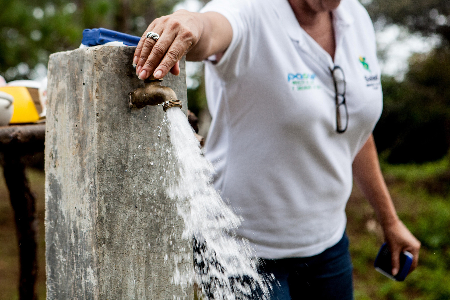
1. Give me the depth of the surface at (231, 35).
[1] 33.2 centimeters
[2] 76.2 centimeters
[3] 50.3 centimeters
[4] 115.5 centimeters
[4]
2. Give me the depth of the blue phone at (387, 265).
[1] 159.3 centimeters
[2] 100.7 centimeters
[1]
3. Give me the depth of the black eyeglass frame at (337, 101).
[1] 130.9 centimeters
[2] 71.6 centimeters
[1]
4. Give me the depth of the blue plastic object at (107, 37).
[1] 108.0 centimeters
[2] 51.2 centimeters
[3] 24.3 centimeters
[1]
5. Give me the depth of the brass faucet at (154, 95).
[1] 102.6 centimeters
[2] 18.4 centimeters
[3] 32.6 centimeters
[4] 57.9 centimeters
[1]
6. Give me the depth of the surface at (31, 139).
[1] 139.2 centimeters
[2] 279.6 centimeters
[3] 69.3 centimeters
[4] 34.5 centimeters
[1]
